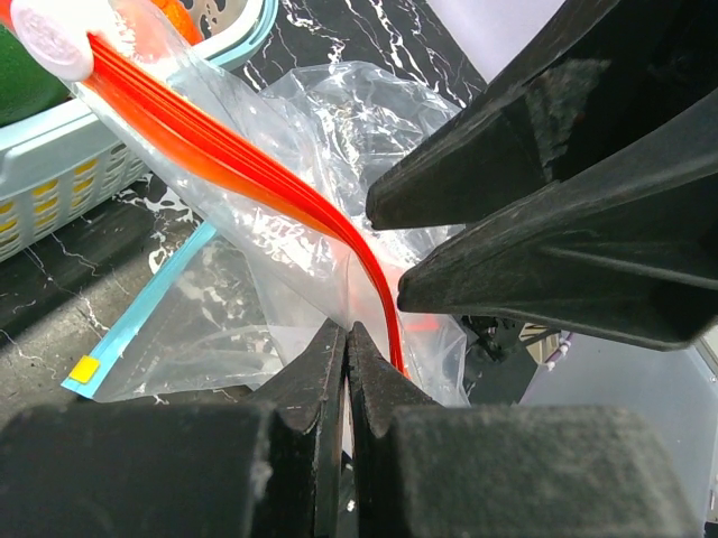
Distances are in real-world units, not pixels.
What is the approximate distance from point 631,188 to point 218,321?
298 mm

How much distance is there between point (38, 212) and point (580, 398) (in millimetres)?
581

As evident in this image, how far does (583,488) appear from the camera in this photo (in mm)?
30

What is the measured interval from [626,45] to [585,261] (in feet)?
0.20

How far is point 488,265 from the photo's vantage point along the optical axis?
10.4 cm

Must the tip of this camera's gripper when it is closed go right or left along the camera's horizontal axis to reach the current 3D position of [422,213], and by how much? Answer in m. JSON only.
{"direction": "right", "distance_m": 0.024}

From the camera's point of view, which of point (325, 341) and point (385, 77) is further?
point (385, 77)

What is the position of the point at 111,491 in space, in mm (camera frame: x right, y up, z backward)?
(-17, -15, -30)

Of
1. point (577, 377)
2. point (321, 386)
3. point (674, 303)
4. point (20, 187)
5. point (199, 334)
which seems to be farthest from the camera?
point (577, 377)

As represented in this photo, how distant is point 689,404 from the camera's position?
68.8 centimetres

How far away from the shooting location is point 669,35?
0.12 m

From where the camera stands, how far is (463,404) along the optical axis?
42.9 centimetres

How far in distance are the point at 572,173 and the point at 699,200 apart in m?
0.04

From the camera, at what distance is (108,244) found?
12.13 inches

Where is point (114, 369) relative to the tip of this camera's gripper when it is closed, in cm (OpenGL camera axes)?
(-15.5, -4.6, -14.0)

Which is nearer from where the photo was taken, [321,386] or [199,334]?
[321,386]

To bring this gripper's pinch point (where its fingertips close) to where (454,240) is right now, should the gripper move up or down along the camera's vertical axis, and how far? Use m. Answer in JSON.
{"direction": "up", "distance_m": 0.027}

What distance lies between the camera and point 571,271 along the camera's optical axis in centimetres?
11.1

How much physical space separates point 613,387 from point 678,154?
1.994 ft

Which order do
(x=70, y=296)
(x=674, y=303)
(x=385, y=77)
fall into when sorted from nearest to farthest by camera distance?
1. (x=674, y=303)
2. (x=70, y=296)
3. (x=385, y=77)

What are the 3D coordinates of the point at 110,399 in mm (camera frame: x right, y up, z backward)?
(-156, -83, -282)

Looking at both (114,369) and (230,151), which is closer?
(230,151)

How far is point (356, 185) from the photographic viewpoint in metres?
0.42

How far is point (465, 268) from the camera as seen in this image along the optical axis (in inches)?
4.08

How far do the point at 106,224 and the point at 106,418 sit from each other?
0.32 m

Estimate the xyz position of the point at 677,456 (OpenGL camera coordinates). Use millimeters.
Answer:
(468, -265, -623)

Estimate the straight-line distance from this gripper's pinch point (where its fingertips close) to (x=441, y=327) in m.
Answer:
0.28
